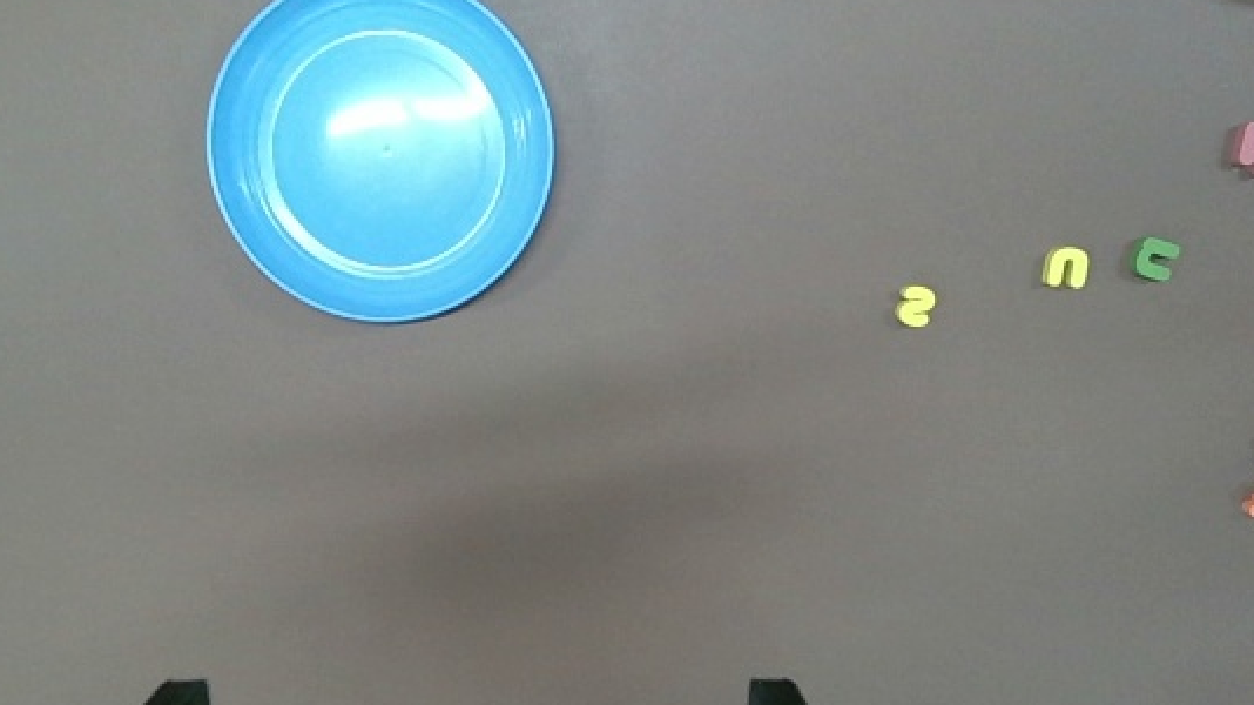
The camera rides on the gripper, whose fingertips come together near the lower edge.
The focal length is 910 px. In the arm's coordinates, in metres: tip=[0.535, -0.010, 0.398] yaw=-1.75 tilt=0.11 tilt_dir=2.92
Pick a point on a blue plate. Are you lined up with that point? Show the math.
Blue plate: pixel (379, 111)
Spot straight below the gripper: (526, 325)
Error right in the picture ≈ -0.083 m
Error up in the picture ≈ 0.128 m
Picture right, in the arm's axes = (cos(yaw), sin(yaw)) = (cos(-1.75), sin(-1.75)) = (-0.178, -0.984)
Picture up, in the arm's axes = (-sin(yaw), cos(yaw)) = (0.984, -0.178)
Move = error right × picture right + error up × picture up = -0.083 × (-0.178, -0.984) + 0.128 × (0.984, -0.178) = (0.141, 0.059) m
New position = tip + move = (0.535, -0.010) + (0.141, 0.059) = (0.676, 0.049) m
Length of the move = √(0.141² + 0.059²) = 0.153 m
Lined up (within 0.02 m)? 0.153 ≥ 0.02, so no
